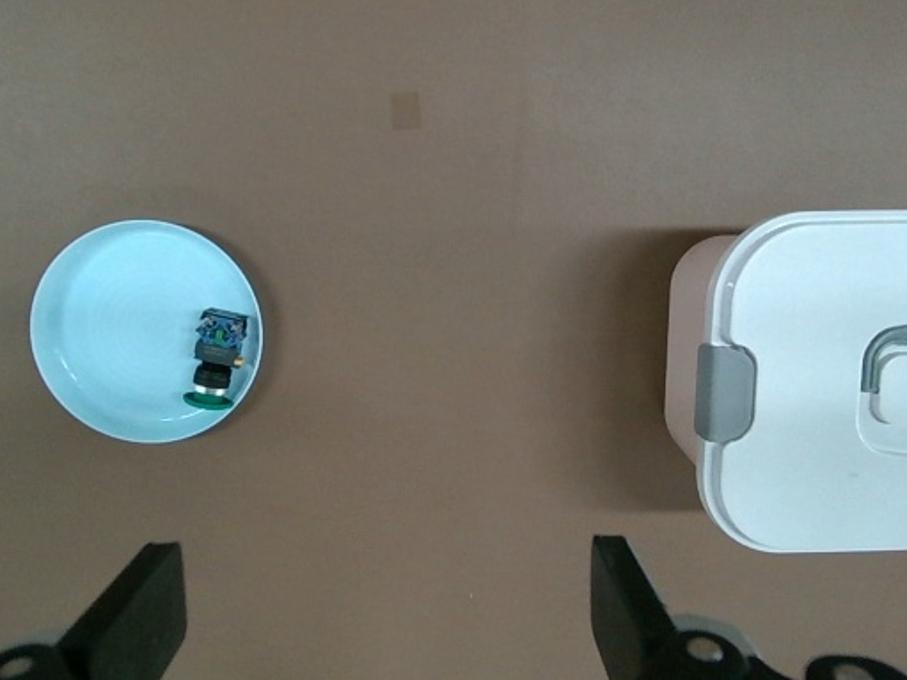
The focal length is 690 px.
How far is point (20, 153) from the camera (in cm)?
54.8
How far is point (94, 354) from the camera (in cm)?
57.0
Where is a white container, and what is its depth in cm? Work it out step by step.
Location: (833, 348)
Edges: (831, 213), (831, 549)
Size in pixels = 549 - 213 = 336 px
Physical size ~ 23.1 cm
Depth = focal length * physical size / size in pixels = 690 * 23.1 / 336 = 47.4 cm
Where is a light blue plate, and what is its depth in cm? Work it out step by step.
Location: (123, 295)
Edges: (146, 221), (146, 441)
Size in pixels = 441 - 221 = 220 px
Physical size ~ 18.3 cm
Depth = focal length * physical size / size in pixels = 690 * 18.3 / 220 = 57.4 cm
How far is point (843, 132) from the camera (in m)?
0.58
